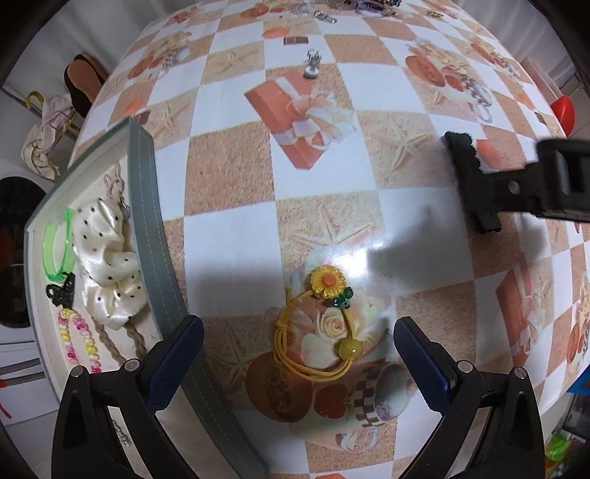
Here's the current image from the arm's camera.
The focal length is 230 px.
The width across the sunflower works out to 19 mm.
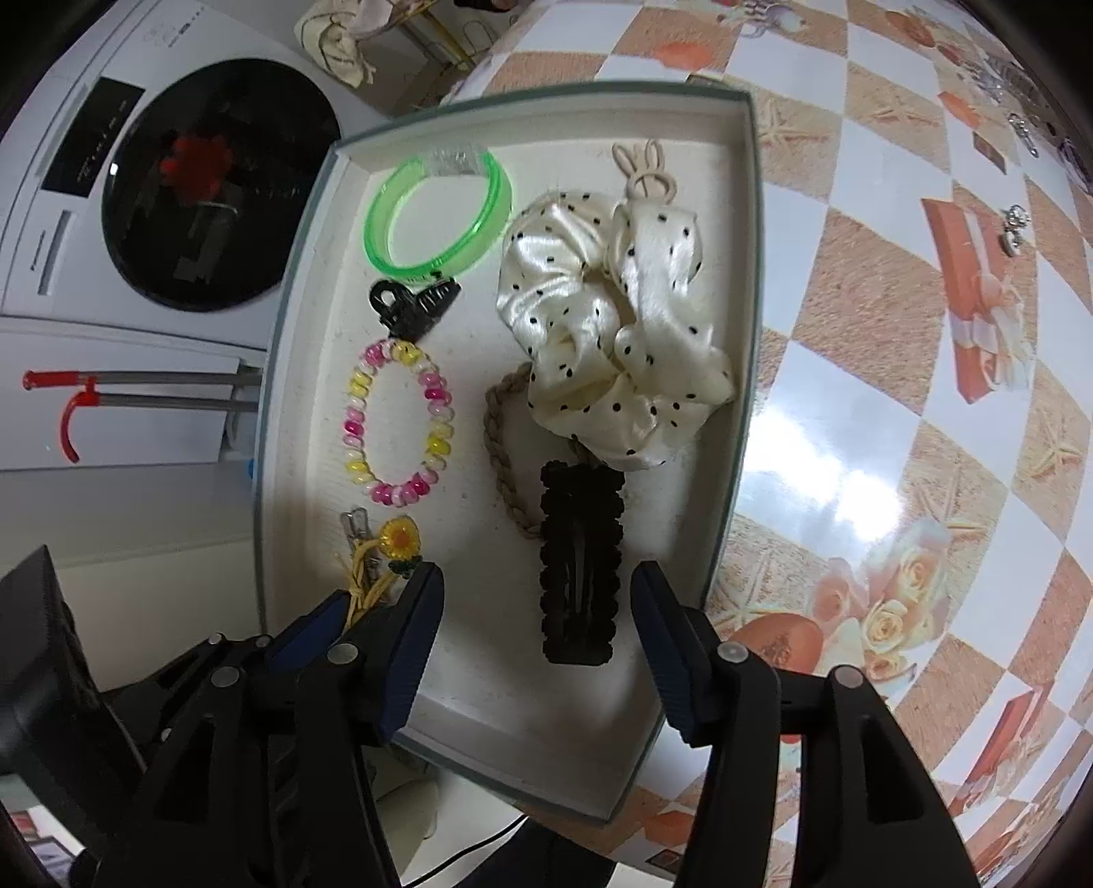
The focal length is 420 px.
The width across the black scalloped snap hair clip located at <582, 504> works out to 28 mm.
